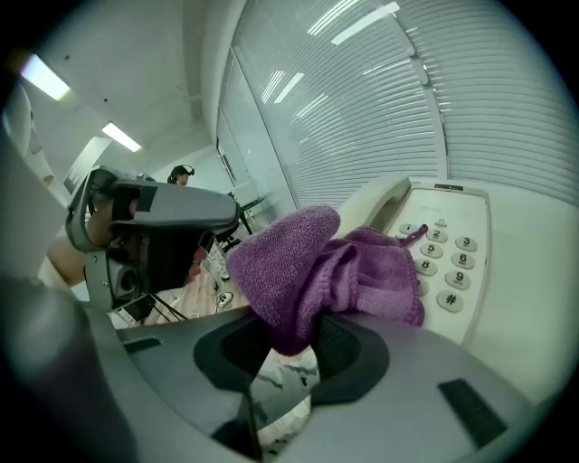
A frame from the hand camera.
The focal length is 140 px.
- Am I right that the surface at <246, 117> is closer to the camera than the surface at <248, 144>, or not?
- yes
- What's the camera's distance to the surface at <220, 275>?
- roughly 184.4 cm
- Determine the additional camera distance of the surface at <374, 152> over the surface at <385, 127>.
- roughly 10.1 cm
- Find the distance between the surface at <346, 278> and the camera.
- roughly 9.0 cm
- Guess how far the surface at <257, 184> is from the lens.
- roughly 187.7 cm
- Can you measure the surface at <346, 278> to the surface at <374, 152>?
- roughly 63.6 cm
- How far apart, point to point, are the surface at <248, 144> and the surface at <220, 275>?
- roughly 182.2 cm
